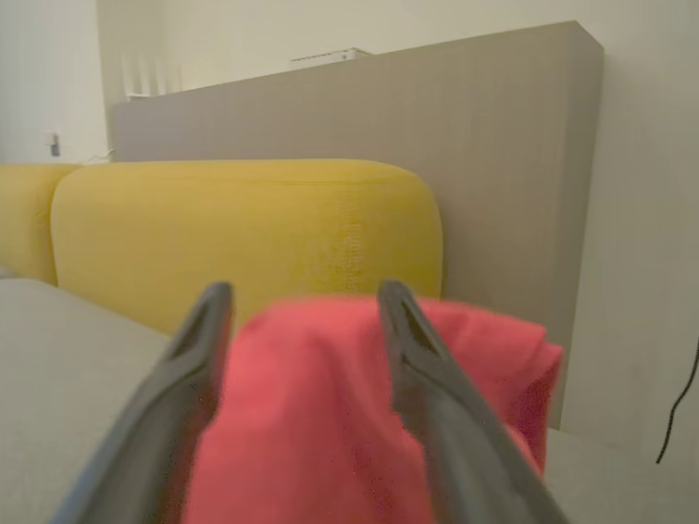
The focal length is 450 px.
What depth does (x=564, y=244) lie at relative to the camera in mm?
846

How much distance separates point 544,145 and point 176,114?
104.1cm

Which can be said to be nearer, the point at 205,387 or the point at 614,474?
the point at 205,387

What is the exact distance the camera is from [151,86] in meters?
1.613

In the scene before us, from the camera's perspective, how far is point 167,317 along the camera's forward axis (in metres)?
0.922

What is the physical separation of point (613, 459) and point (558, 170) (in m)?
0.442

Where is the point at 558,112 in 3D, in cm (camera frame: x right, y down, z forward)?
(32.8, -23.6, 74.2)

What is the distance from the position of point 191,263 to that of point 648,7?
0.981 m

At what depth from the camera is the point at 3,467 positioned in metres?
0.429

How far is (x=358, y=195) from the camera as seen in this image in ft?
2.197

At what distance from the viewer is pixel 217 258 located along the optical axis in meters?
0.799

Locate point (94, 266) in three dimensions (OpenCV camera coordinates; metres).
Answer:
(-0.664, 0.011, 1.118)

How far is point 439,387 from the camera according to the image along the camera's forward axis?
0.079m

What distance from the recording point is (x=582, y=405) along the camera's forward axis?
3.476ft

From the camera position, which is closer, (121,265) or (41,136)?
(121,265)

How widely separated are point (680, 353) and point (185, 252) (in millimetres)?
989

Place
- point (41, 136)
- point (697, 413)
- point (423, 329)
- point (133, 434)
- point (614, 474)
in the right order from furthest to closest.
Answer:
point (41, 136), point (697, 413), point (614, 474), point (423, 329), point (133, 434)

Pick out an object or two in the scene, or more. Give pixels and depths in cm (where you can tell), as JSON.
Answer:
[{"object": "garment", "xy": [310, 423]}, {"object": "yellow backrest", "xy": [247, 230], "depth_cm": 74.5}]
